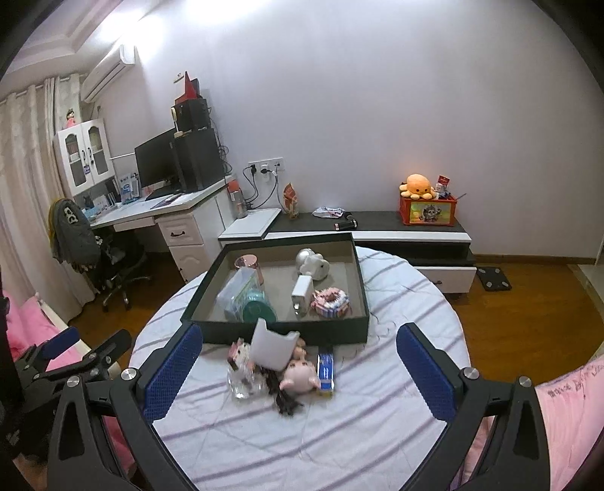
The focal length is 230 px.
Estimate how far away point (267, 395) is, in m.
0.26
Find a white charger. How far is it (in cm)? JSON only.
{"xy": [302, 294], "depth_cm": 35.4}
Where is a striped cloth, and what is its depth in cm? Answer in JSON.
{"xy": [340, 416], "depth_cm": 21.9}
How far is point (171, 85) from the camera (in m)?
1.21
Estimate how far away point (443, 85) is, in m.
0.88
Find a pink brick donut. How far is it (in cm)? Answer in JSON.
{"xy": [331, 302], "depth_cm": 35.1}
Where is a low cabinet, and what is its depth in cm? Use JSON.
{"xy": [378, 230], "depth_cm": 120.1}
